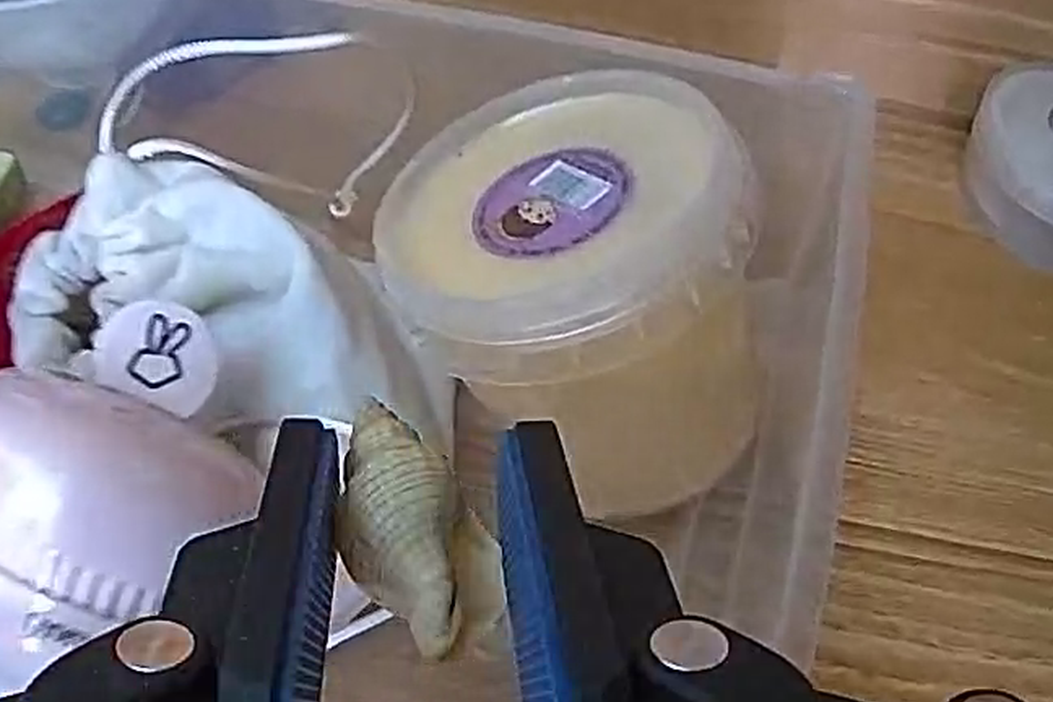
Which of the white drawstring pouch or the pink round gadget could be slid right, as the camera sees it, without getting any closer to the other? Format: JSON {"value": "the white drawstring pouch"}
If pixels are streamed from the bottom row upward, does the beige seashell arrive before the white drawstring pouch? Format: JSON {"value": "yes"}
Packing a shelf left to right in the order shown in the photo, does the beige seashell go in after or before the pink round gadget? Format: JSON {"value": "after"}
Zoomed in at the bottom of this image and scrolling up, which of the white drawstring pouch or the beige seashell comes into view first? Format: JSON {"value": "the beige seashell"}
Which edge of the photo, right or left, is the white drawstring pouch farther from? Format: JSON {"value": "right"}
